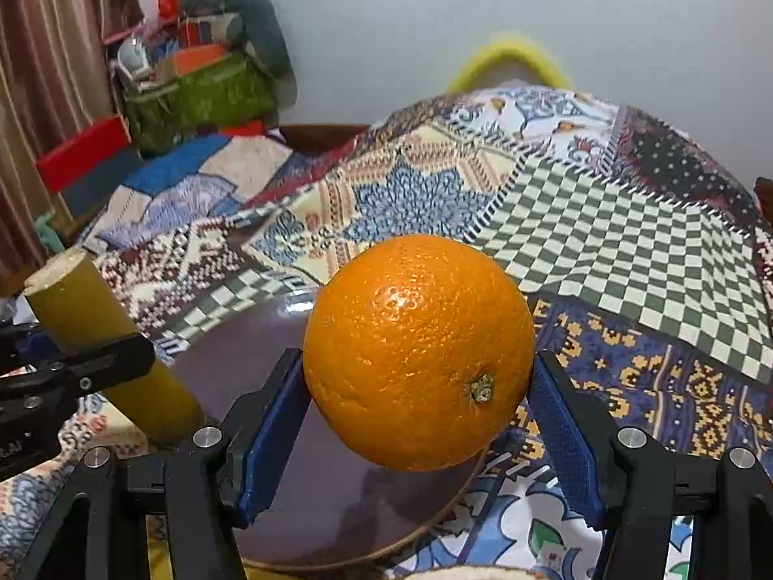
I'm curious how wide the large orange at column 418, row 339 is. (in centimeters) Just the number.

6.0

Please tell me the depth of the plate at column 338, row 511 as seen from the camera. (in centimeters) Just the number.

15.0

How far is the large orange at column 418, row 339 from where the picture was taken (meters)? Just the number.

0.091

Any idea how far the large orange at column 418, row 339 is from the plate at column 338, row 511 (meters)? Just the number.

0.115

